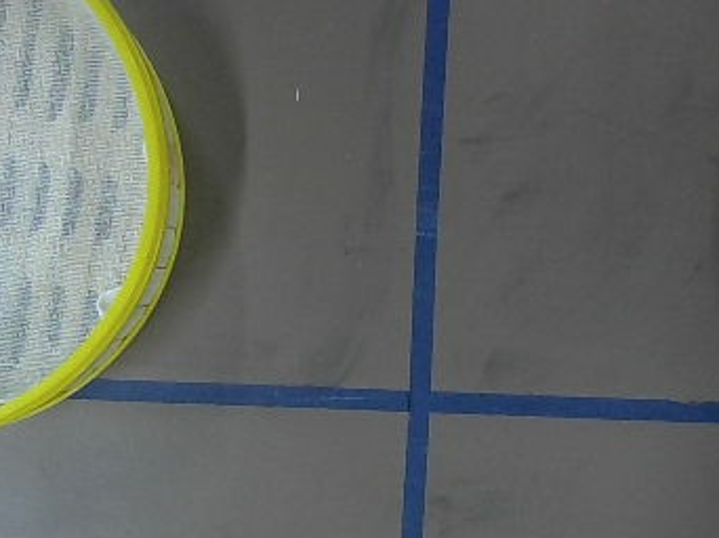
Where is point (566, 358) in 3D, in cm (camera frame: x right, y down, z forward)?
(9.5, 4.1, 45.5)

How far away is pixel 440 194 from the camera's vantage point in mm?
450

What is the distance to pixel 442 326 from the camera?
45.0cm

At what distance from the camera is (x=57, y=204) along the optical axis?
0.406 metres

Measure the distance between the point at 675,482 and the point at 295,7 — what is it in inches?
10.98

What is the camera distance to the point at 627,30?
0.458m

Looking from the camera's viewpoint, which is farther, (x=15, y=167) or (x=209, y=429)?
(x=209, y=429)

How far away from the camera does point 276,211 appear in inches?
17.49

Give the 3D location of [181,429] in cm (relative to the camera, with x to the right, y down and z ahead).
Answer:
(-8.2, 7.4, 44.0)

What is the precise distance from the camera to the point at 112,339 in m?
0.334

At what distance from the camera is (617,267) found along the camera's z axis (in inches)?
17.98

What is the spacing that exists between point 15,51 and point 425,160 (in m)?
0.184

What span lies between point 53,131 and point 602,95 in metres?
0.243

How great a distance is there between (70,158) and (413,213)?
0.154 meters

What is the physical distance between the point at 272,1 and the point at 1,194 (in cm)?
14.8

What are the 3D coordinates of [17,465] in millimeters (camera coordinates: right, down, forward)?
(-158, 91, 434)

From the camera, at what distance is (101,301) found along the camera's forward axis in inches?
15.91

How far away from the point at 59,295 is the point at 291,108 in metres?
0.133

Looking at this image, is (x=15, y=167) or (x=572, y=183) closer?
(x=15, y=167)

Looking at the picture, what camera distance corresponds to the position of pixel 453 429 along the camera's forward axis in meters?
0.451
